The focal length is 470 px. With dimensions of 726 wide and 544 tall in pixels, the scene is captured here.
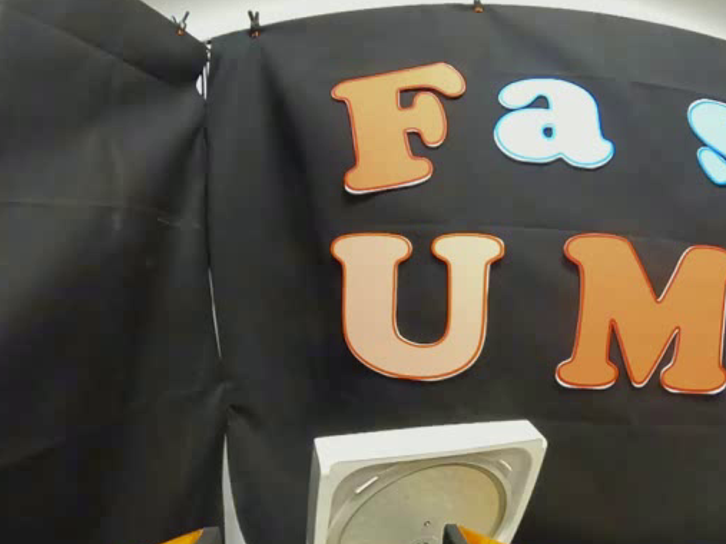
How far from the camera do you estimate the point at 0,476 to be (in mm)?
385

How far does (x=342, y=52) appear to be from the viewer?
3.252 feet

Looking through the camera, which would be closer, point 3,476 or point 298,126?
point 3,476

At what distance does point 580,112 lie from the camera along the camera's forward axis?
824 mm

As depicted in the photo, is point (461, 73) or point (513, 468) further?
point (461, 73)

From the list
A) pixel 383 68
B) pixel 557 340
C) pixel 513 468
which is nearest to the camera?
pixel 513 468

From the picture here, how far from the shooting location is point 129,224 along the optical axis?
28.91 inches

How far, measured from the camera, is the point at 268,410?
0.900m

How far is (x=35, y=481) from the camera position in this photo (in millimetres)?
431

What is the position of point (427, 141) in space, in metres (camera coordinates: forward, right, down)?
(0.900, 0.133, -0.307)

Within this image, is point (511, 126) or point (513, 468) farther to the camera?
point (511, 126)

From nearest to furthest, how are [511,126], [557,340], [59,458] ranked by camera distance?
[59,458]
[557,340]
[511,126]

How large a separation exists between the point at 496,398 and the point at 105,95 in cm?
98.2

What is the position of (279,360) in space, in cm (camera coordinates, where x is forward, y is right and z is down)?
(91.6, -17.2, 20.5)

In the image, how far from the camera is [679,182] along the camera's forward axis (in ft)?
2.441

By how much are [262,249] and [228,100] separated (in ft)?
1.498

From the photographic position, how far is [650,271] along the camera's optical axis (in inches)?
29.04

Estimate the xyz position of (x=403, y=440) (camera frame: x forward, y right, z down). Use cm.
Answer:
(35.2, 3.5, 15.6)

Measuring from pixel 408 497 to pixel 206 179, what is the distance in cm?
88.7

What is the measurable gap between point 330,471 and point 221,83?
1083 mm

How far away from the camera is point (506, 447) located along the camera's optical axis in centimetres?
36.4

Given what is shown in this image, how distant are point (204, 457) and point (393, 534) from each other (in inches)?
23.05

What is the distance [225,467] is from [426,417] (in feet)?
1.497
